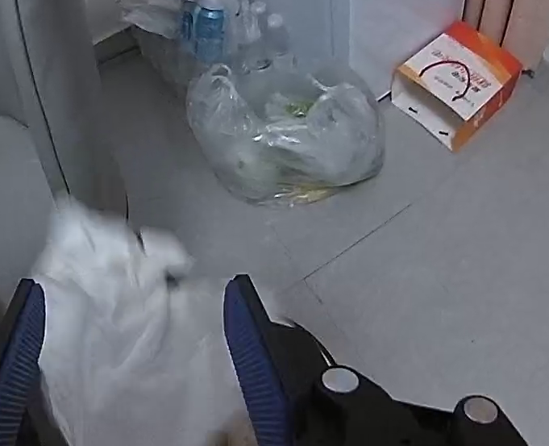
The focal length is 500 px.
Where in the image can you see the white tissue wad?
[114,277]

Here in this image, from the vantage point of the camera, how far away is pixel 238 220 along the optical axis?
100.7 cm

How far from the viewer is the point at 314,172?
911 millimetres

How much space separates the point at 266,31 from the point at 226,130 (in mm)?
259

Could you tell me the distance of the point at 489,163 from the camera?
1047 mm

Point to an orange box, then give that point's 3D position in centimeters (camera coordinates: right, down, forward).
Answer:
[457, 81], at (42.4, -29.1, 102.6)

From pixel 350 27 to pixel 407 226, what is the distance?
1.311 ft

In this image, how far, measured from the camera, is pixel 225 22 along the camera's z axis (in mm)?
889

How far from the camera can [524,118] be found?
1.100 metres

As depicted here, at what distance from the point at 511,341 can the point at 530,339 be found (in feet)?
0.147

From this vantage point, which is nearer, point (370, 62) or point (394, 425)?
point (394, 425)

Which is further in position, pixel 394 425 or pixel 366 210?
pixel 366 210

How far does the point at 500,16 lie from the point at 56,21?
109.6 centimetres

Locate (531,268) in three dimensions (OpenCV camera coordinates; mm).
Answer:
(538, 105, 920)

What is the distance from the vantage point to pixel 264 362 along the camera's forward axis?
93mm

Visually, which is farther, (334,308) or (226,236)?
(226,236)

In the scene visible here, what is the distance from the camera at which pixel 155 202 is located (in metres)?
1.036

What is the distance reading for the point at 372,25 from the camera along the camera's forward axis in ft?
2.994

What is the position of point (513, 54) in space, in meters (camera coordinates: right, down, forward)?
(0.622, -0.377, 1.081)
